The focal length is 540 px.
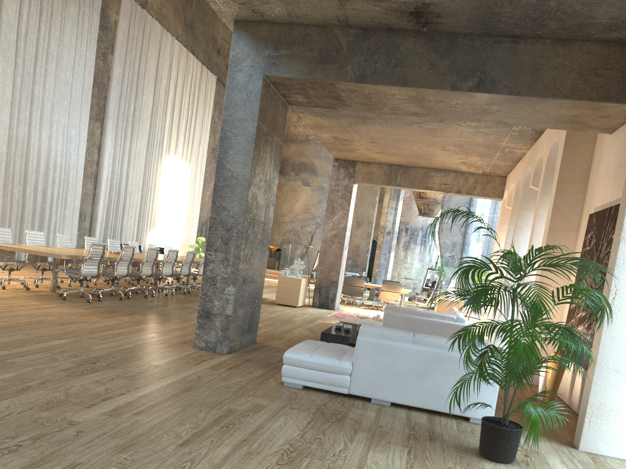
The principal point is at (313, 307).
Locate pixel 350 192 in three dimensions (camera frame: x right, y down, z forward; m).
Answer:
(0.96, -2.91, 13.67)

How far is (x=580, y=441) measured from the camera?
4.58 meters

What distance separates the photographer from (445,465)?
3.75m

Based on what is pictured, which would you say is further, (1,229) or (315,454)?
(1,229)

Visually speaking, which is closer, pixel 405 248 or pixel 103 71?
pixel 103 71

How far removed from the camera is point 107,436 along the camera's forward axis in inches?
133

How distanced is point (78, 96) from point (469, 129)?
11832mm

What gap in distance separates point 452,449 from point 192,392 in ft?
7.19

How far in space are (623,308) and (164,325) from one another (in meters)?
5.83

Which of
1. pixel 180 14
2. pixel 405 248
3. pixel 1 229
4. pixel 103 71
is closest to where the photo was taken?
pixel 1 229

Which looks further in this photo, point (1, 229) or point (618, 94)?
point (1, 229)

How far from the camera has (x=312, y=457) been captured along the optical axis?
3.54 m

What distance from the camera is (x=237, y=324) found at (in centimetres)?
662

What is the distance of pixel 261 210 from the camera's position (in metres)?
6.84

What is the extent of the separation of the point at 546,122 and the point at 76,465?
6.10m

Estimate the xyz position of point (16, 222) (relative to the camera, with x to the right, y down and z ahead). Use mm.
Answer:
(-7739, -2205, 14009)

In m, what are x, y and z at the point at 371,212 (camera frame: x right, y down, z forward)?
(2.25, -3.60, 20.47)

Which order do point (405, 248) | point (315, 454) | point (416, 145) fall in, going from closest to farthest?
1. point (315, 454)
2. point (416, 145)
3. point (405, 248)

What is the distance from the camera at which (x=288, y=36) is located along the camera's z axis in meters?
6.04

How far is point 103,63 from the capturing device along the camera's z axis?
54.7ft

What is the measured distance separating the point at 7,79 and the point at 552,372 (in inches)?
543

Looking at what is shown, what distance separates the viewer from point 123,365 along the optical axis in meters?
5.21

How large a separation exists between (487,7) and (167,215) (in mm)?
18535
